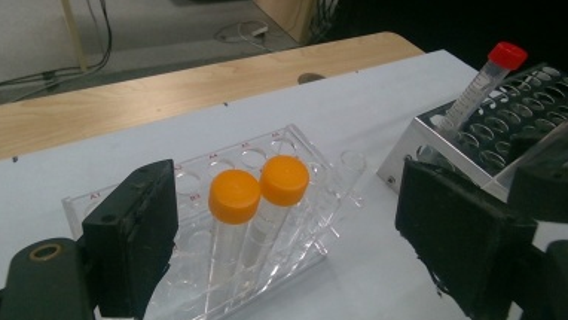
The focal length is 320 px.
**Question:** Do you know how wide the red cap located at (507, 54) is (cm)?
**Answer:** About 2.2 cm.

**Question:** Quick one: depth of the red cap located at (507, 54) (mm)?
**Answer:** It's about 227 mm away.

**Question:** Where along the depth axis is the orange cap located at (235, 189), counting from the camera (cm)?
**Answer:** The depth is 12.9 cm.

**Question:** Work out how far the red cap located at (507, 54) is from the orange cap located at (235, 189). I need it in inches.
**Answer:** 9.1 in or so.

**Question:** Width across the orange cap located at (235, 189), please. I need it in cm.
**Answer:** Around 2.0 cm, I'd say.

